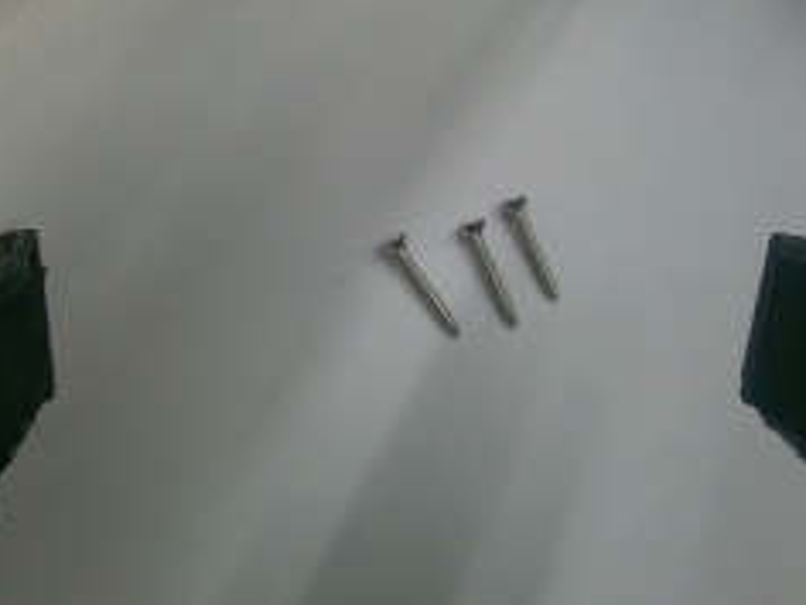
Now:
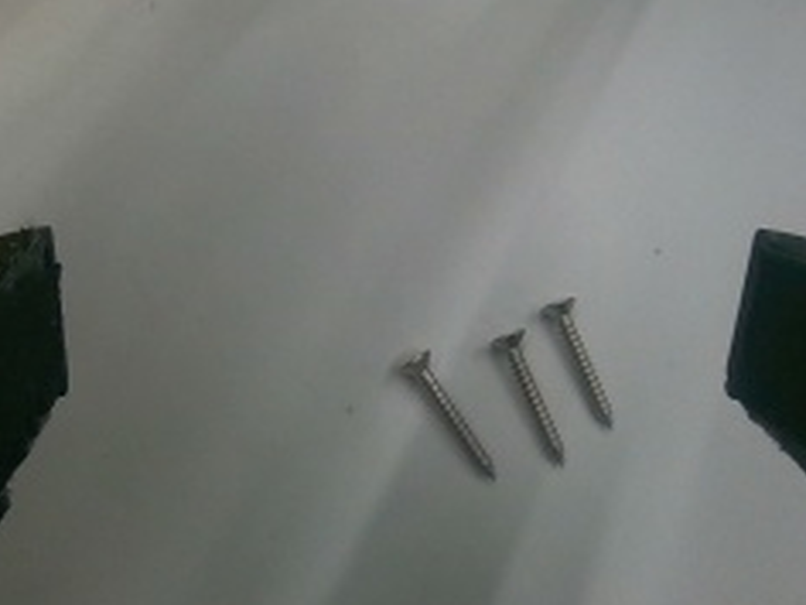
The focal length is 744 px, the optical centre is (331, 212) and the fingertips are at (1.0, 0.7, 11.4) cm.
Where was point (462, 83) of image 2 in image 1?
[436, 32]
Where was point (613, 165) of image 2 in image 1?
[563, 98]
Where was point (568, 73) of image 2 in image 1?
[528, 25]
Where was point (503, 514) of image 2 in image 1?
[466, 366]
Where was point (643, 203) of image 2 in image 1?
[589, 128]
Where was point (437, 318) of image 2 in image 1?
[412, 211]
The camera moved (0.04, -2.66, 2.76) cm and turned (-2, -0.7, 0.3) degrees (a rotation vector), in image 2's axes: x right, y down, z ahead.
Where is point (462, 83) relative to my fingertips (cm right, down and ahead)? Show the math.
Match in image 1: (436, 32)
Lens distortion: small
Corrected for the turn = (436, 32) rotated by (2, 0.7, -0.3) degrees = (445, 3)
Disparity in y = 3 - 83 = -80 px
Pixels from centre = 3 - 212 = -209 px
Depth = (focal length · move down - pixels from centre · move ahead) / disparity = (744 · (-2.66) - (-209) · 2.76) / (-80) = (-1979.04 - (-576.84)) / (-80) = -1402.2 / (-80) = 17.5 cm
Right of the camera = (x - centre x) · depth / focal length = (462 - 331) · 17.5 / 744 = 3.1 cm
Down from the camera = (y - centre y) · depth / focal length = (83 - 212) · 17.5 / 744 = -3.0 cm
From the fingertips = (right, down, depth) - fingertips = (3.1, -3.0, 17.5) - (1.0, 0.7, 11.4) = (2.1, -3.7, 6.1) cm
If I closed now, would that point be between the fingertips? no
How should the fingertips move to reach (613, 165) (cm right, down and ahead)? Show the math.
Match in image 1: (563, 98)
Lens distortion: small
Corrected for the turn = (563, 98) rotated by (2, 0.7, -0.3) degrees = (574, 70)
Disparity in y = 70 - 165 = -95 px
Pixels from centre = 70 - 212 = -142 px
Depth = (focal length · move down - pixels from centre · move ahead) / disparity = (744 · (-2.66) - (-142) · 2.76) / (-95) = (-1979.04 - (-391.92)) / (-95) = -1587.12 / (-95) = 16.7 cm
Right of the camera = (x - centre x) · depth / focal length = (613 - 331) · 16.7 / 744 = 6.3 cm
Down from the camera = (y - centre y) · depth / focal length = (165 - 212) · 16.7 / 744 = -1.1 cm
From the fingertips = (right, down, depth) - fingertips = (6.3, -1.1, 16.7) - (1.0, 0.7, 11.4) = (5.3, -1.8, 5.3) cm
If I closed now, would that point be between the fingertips? no
